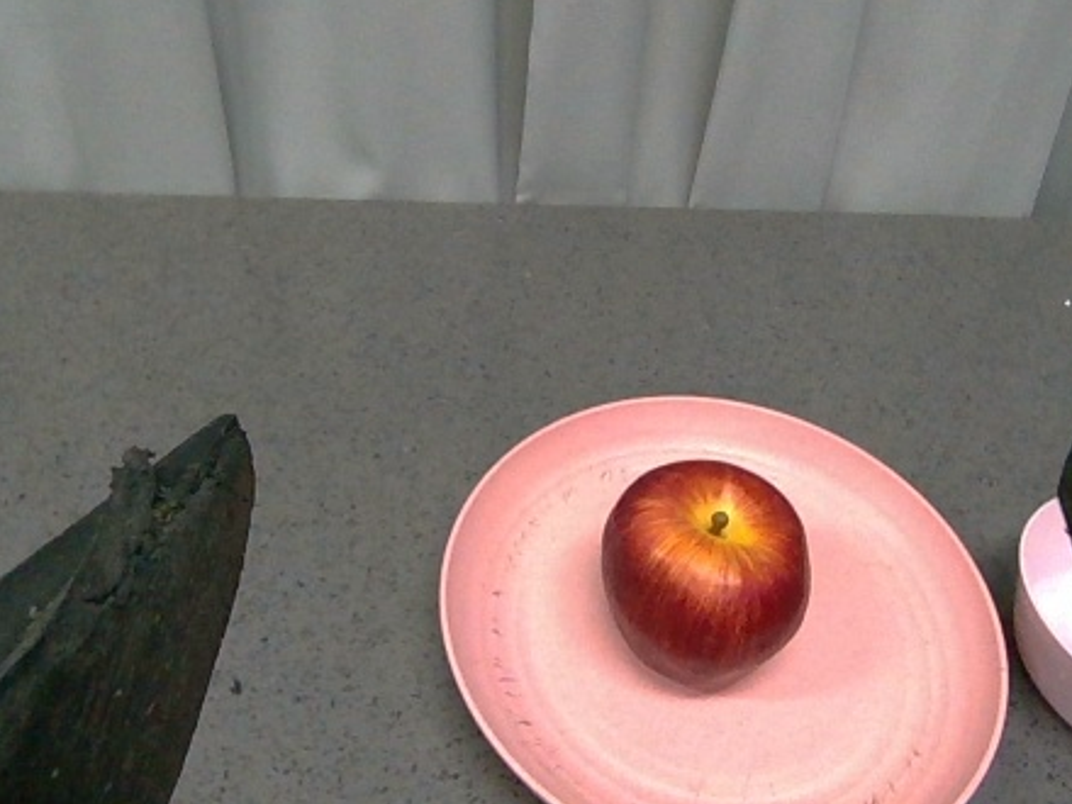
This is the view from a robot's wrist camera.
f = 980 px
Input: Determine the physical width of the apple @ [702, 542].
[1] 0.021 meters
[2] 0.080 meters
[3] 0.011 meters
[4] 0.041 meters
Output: 2
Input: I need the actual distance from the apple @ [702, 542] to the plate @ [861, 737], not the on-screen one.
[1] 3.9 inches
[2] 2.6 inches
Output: 1
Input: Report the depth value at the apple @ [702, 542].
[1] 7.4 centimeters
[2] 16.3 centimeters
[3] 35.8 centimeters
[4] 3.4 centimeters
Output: 3
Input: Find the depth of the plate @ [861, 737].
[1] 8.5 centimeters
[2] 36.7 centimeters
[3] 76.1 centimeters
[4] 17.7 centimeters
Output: 2
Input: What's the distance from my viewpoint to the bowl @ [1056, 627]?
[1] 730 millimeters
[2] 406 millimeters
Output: 2
